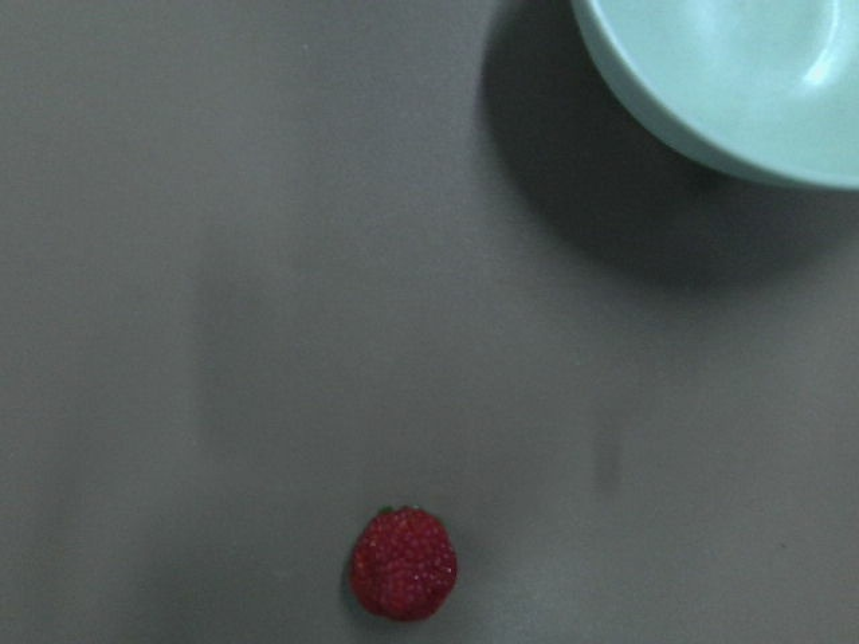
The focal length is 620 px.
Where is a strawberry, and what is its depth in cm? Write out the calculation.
Position in the image: (404, 557)
Edges: (352, 564), (457, 564)
Apparent span = 457 - 352 = 105 px
Physical span ≈ 3.1 cm
Distance from the camera = focal length × physical span / apparent span = 620 × 3.1 / 105 = 18.3 cm
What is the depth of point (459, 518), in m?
0.200
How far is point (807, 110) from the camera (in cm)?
18.6
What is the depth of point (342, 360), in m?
0.199
